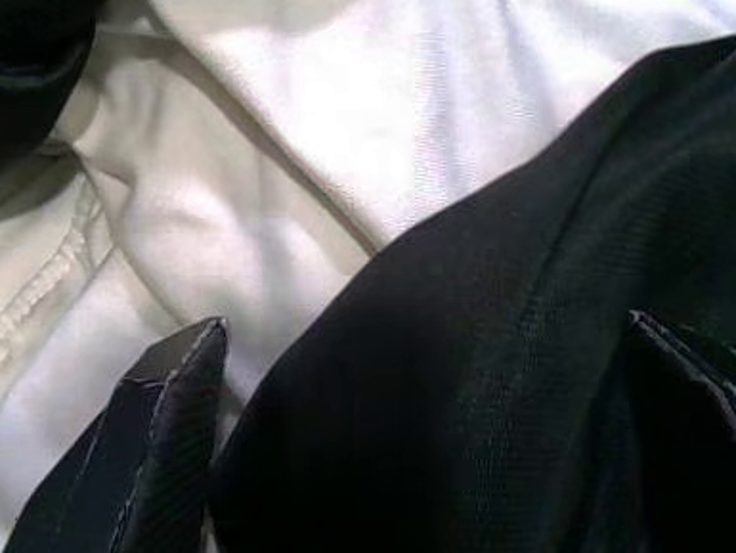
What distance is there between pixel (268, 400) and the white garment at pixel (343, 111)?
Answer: approx. 4.7 centimeters
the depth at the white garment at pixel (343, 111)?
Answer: approx. 12.1 centimeters
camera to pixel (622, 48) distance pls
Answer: approx. 13.0 centimeters
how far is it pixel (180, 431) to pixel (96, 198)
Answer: approx. 6.9 centimeters
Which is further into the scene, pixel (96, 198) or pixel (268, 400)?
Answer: pixel (96, 198)
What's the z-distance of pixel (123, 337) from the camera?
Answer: approx. 12.2 centimeters
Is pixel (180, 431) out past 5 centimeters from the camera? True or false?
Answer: true
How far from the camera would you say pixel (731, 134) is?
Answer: approx. 11.0 centimeters
